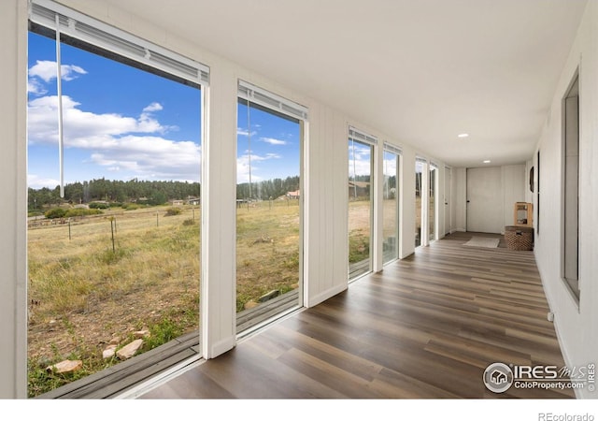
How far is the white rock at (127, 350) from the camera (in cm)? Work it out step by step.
Edges: (117, 357), (143, 341)
Real size ≈ 22.7 cm
Size in pixels = √((143 − 117)² + (357 − 341)²) = 31 px
Focal length ≈ 290 px
Depth = focal length × real size ÷ size in pixels = 290 × 22.7 ÷ 31 = 212.4 cm
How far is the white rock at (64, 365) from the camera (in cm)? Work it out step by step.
Edges: (46, 369), (82, 362)
Real size ≈ 23.0 cm
Size in pixels = √((82 − 46)² + (369 − 362)²) = 37 px
Depth = focal length × real size ÷ size in pixels = 290 × 23.0 ÷ 37 = 180.3 cm
